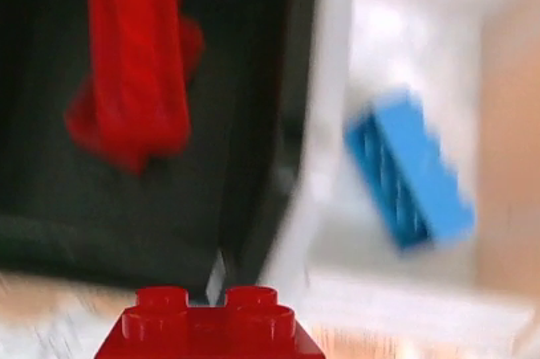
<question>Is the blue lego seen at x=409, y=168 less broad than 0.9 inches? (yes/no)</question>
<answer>No</answer>
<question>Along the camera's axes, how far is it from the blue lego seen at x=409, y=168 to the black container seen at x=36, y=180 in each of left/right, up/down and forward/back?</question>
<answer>Left: 6.1 inches, then down: 0.2 inches, then forward: 0.5 inches</answer>
